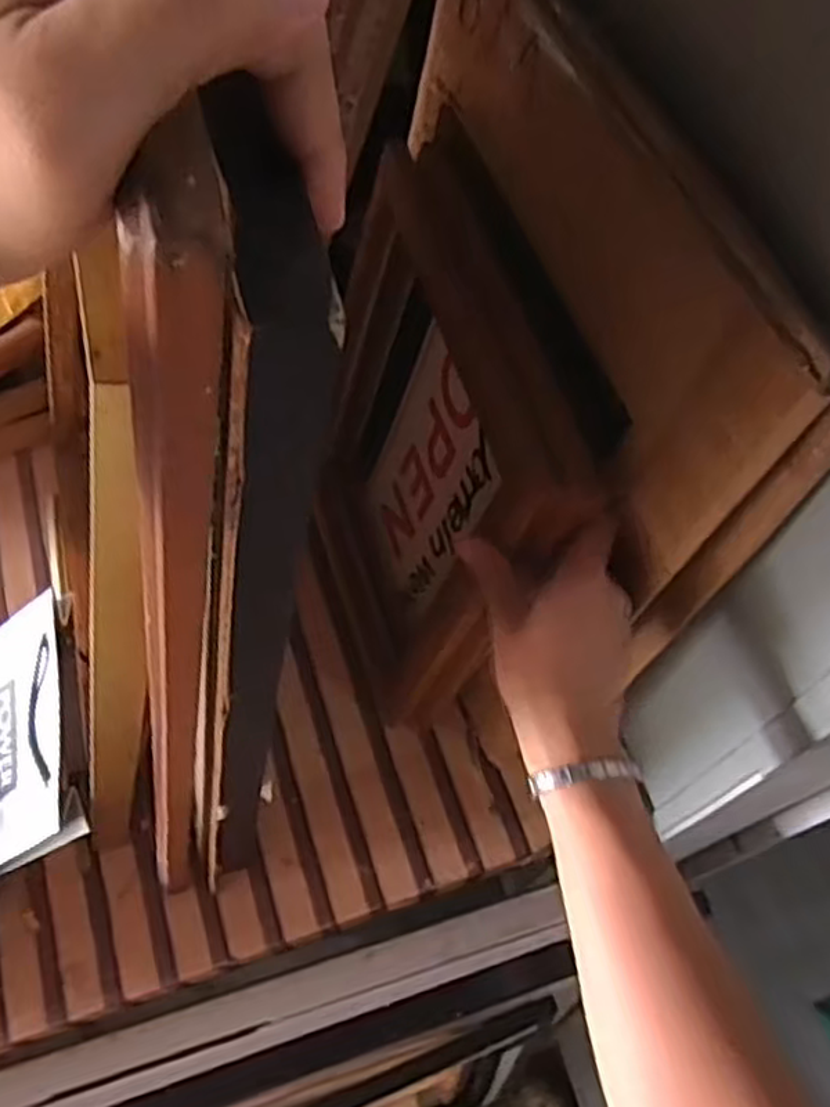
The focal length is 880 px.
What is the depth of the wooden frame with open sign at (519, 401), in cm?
64.9
